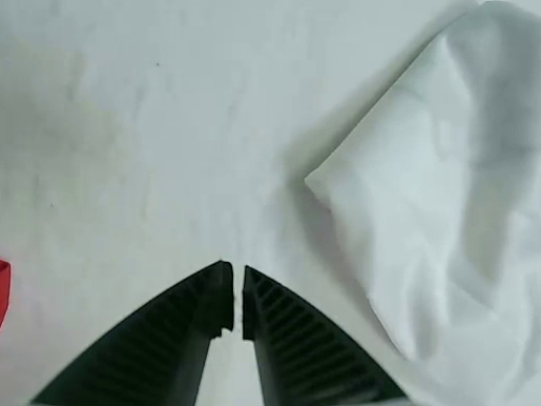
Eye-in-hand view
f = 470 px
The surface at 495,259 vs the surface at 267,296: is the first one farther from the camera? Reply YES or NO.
YES
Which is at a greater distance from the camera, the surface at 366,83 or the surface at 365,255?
The surface at 366,83
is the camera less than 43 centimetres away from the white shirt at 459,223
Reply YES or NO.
YES
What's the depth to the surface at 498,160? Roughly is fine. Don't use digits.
Twenty-three centimetres
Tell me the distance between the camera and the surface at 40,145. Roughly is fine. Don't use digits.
Twenty centimetres
